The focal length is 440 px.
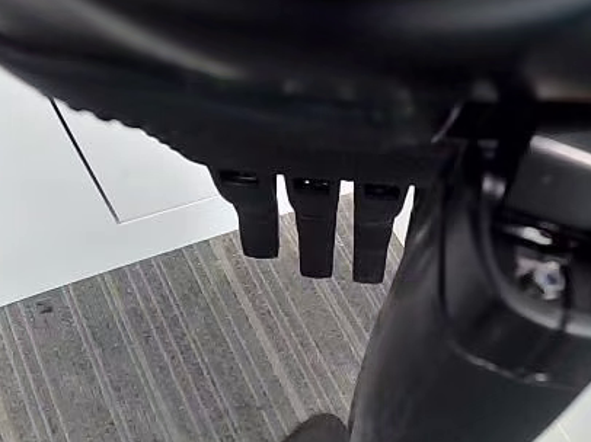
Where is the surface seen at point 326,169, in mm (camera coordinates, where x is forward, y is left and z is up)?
(80, -6, 9)

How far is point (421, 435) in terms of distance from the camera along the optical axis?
0.061 metres

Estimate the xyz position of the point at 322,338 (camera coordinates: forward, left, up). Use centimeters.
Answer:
(69.4, -4.1, -18.7)

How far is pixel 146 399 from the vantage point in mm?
627

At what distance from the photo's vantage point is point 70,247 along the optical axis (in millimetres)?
656

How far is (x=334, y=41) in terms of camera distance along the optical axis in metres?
0.052

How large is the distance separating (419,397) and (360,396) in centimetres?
1.6

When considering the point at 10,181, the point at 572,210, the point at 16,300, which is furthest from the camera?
the point at 16,300

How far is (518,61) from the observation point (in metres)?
0.049

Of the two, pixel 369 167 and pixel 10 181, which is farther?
pixel 10 181

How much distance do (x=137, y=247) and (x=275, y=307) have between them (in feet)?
0.721

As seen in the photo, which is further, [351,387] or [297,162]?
[351,387]

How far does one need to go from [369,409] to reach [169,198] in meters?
0.621

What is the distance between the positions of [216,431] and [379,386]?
0.624 m

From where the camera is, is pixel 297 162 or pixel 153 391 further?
pixel 153 391

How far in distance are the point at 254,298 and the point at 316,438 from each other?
24.1 cm

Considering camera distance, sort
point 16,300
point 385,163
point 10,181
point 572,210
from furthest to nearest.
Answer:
point 16,300
point 10,181
point 385,163
point 572,210

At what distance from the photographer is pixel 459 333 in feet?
0.167

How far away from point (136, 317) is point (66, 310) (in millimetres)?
91

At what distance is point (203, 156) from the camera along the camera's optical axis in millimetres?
79

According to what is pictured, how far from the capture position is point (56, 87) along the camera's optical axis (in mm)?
68

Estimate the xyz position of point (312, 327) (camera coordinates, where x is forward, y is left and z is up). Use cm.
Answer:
(70.3, -2.5, -17.2)

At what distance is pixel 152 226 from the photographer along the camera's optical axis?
692 millimetres
